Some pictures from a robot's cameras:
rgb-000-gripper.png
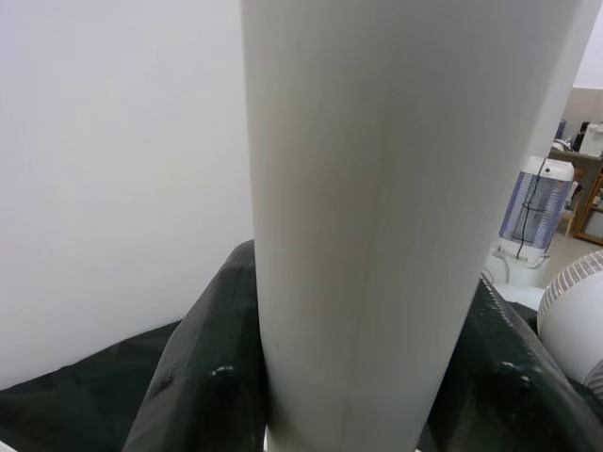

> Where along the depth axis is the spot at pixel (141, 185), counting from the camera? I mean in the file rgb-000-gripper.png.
0.479m
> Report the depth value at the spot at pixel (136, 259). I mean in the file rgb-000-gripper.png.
0.497m
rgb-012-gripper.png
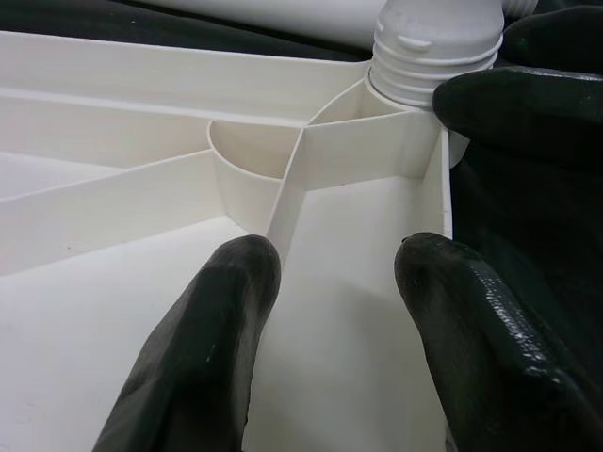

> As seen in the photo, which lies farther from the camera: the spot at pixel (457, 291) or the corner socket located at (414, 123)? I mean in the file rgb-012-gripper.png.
the corner socket located at (414, 123)
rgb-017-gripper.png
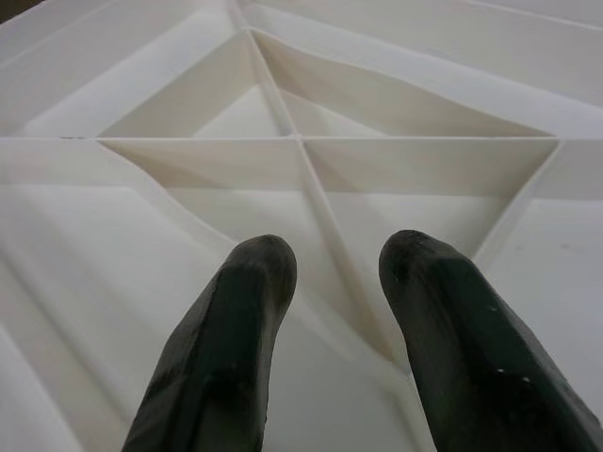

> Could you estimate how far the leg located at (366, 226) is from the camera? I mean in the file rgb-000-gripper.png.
0.060m
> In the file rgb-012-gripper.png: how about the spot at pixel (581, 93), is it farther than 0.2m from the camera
no
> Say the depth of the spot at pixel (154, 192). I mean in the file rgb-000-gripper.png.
0.493m
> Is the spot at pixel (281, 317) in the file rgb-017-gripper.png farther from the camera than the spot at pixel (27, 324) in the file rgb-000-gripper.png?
no
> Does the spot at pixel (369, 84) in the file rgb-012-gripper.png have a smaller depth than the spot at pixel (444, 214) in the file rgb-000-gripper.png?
no
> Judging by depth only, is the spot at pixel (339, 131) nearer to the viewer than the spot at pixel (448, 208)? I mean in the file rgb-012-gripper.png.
no
